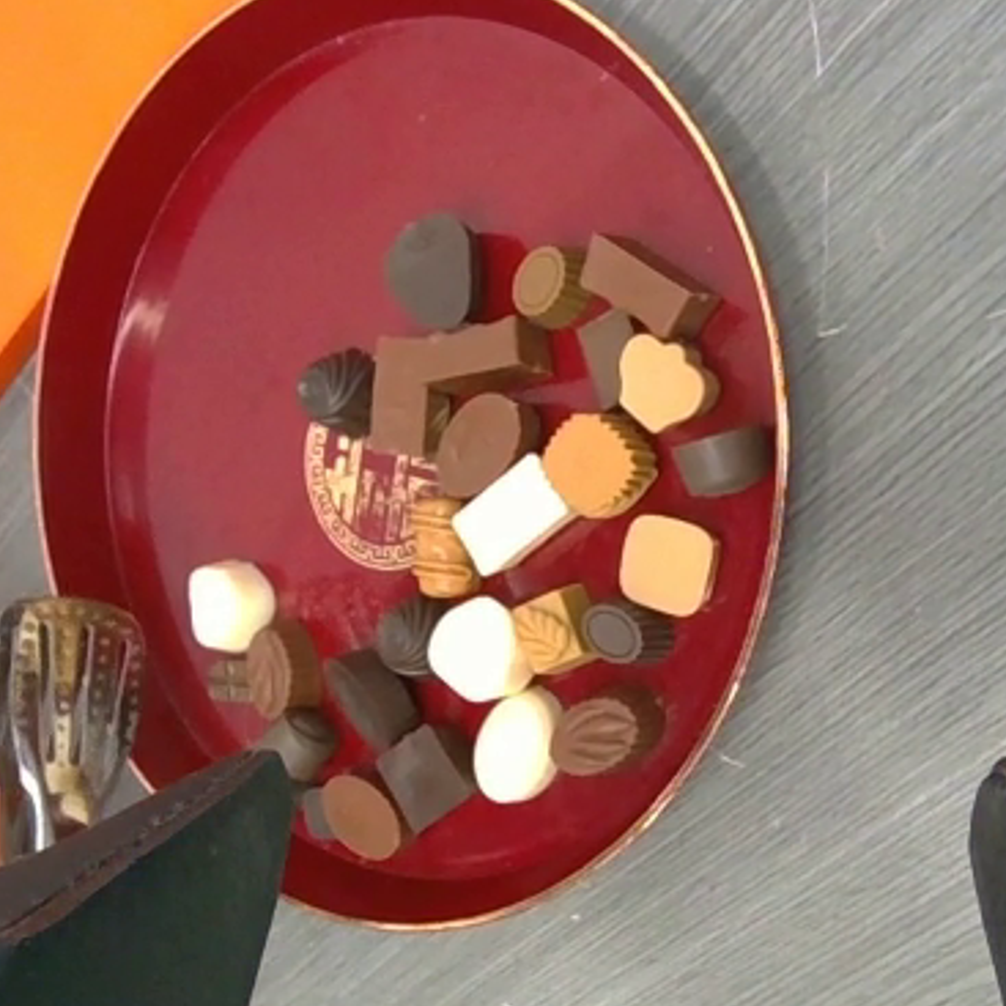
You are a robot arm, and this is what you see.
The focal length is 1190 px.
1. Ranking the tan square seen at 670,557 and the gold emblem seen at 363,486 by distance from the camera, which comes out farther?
gold emblem
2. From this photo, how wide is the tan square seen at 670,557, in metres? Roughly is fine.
0.03
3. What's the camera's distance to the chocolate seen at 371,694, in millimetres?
384
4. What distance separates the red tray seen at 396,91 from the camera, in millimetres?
378
